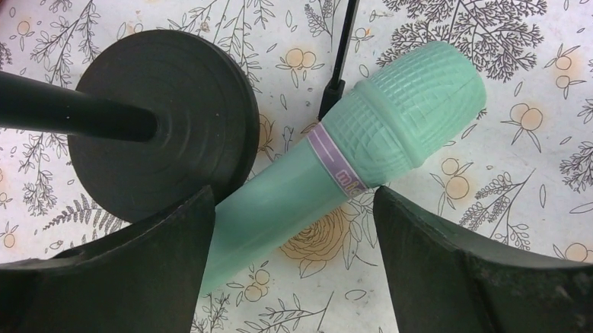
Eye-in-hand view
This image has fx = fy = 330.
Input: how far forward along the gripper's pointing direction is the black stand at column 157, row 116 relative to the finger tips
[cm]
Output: Approx. 4.1 cm
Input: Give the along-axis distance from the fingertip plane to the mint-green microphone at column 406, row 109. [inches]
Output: Approx. 0.4 in
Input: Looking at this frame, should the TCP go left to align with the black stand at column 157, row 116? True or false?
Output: True
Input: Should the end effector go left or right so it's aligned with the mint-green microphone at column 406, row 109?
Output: Right
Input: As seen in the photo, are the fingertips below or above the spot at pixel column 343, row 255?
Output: Above
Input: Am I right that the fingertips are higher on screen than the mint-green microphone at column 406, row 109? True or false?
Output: False
